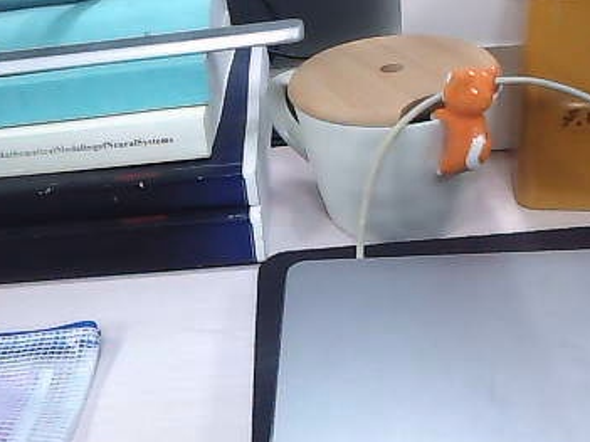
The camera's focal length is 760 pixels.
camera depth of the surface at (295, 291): 32.8 centimeters
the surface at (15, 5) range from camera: 49.7 centimeters
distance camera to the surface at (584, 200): 40.4 centimeters
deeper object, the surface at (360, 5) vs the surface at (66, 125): the surface at (360, 5)
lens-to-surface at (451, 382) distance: 27.7 centimeters
